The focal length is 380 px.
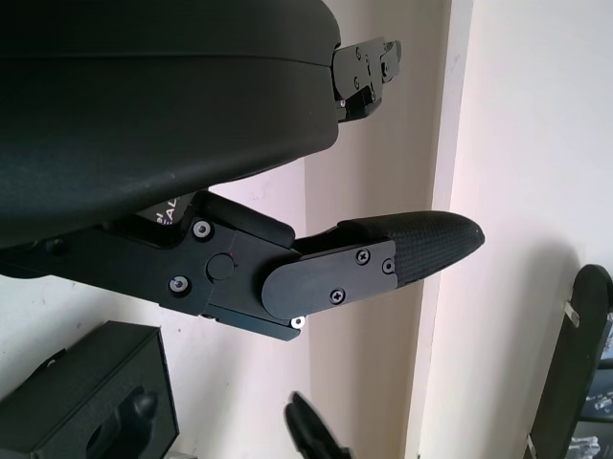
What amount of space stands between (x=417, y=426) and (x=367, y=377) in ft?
0.189

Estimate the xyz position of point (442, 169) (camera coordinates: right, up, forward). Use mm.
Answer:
(87, 37, 238)

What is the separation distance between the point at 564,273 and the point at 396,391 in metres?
0.167

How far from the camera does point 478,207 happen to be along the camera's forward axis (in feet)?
0.828

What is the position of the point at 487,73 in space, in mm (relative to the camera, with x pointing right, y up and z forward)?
(108, 92, 222)

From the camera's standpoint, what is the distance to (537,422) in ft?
1.020

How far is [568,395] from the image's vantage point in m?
0.276

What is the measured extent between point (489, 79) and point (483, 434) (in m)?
0.296

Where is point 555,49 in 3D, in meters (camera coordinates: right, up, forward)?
(0.143, 0.103, 0.214)

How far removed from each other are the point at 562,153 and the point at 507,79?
0.060m

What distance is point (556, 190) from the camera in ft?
0.796

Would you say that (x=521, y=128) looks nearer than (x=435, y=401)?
Yes

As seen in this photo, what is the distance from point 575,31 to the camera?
0.690ft

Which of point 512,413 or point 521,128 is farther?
point 512,413

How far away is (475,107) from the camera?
23.0 centimetres

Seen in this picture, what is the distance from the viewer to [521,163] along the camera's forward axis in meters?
0.239

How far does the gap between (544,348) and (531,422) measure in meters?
0.078

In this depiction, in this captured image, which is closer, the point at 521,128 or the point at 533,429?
the point at 521,128

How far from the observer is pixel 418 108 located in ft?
0.789

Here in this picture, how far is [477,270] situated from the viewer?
10.63 inches
